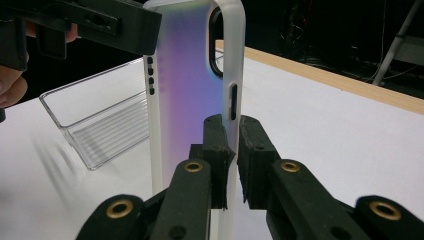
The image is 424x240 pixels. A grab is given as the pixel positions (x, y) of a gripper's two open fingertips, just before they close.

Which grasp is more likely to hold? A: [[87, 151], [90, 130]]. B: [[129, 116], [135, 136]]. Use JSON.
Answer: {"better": "A", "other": "off_balance"}

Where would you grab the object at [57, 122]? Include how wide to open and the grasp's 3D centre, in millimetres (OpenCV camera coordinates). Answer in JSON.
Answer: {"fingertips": [[97, 147], [98, 128]], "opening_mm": 35, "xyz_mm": [-133, 21, 253]}

